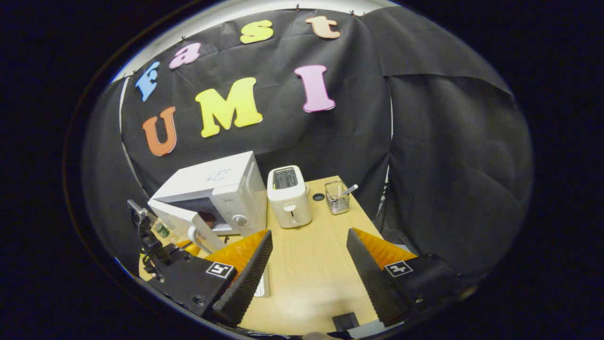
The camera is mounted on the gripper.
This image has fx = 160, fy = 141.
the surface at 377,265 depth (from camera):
7 cm
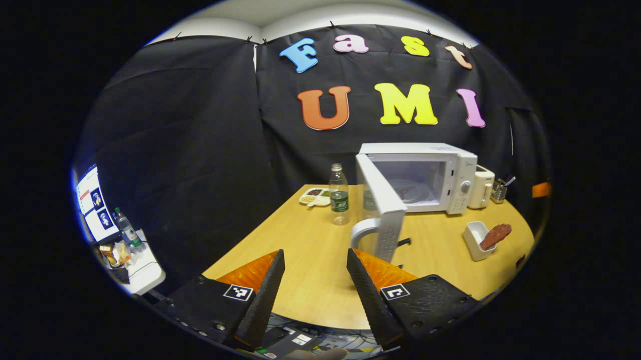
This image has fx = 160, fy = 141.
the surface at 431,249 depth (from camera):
30 cm
